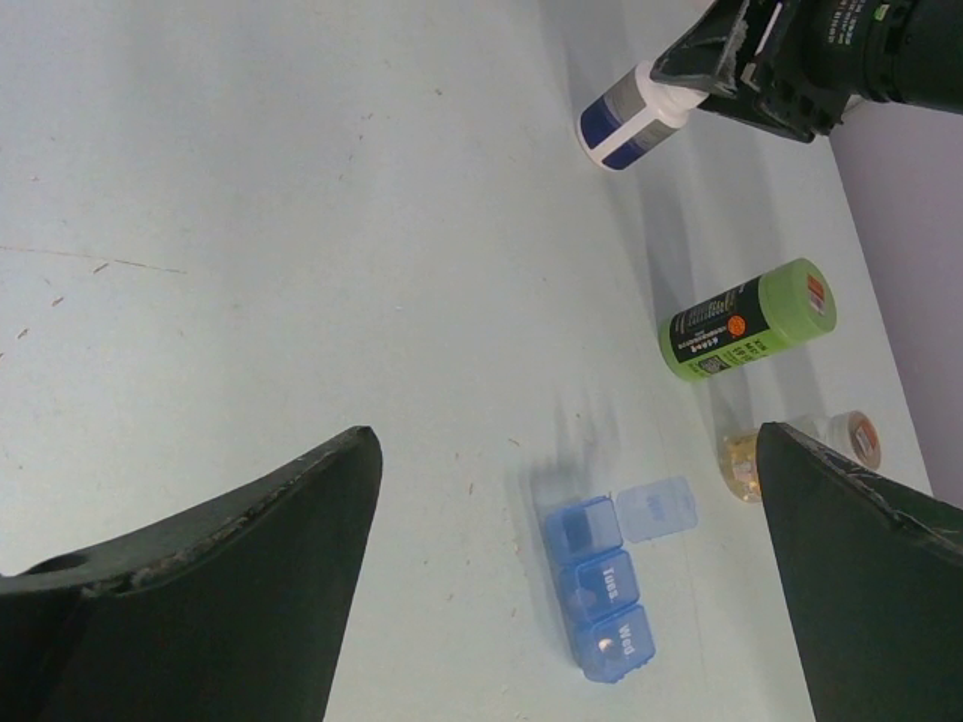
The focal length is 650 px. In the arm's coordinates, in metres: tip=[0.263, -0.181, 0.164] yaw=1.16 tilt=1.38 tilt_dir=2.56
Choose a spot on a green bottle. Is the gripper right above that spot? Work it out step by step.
Green bottle: at (775, 312)
Going straight down, the gripper lands at: (312, 540)
Error right in the image ≈ 0.218 m
Error up in the image ≈ 0.146 m
Image right, in the arm's axes = (cos(yaw), sin(yaw)) = (cos(1.16), sin(1.16)) = (0.399, 0.917)
Image up, in the arm's axes = (-sin(yaw), cos(yaw)) = (-0.917, 0.399)
Move = error right × image right + error up × image up = 0.218 × (0.399, 0.917) + 0.146 × (-0.917, 0.399) = (-0.047, 0.258) m
Goal = tip + move = (0.263, -0.181) + (-0.047, 0.258) = (0.216, 0.077) m
Length of the move = √((-0.047)² + 0.258²) = 0.262 m
Lined up (within 0.02 m)? 0.262 ≥ 0.02, so no
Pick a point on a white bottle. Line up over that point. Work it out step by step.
White bottle: at (638, 113)
Going straight down, the gripper lands at: (312, 540)
Error right in the image ≈ 0.144 m
Error up in the image ≈ 0.283 m
Image right, in the arm's axes = (cos(yaw), sin(yaw)) = (cos(1.16), sin(1.16)) = (0.399, 0.917)
Image up, in the arm's axes = (-sin(yaw), cos(yaw)) = (-0.917, 0.399)
Move = error right × image right + error up × image up = 0.144 × (0.399, 0.917) + 0.283 × (-0.917, 0.399) = (-0.202, 0.245) m
Goal = tip + move = (0.263, -0.181) + (-0.202, 0.245) = (0.061, 0.064) m
Length of the move = √((-0.202)² + 0.245²) = 0.318 m
Lined up to begin with (within 0.02 m)? 0.318 ≥ 0.02, so no
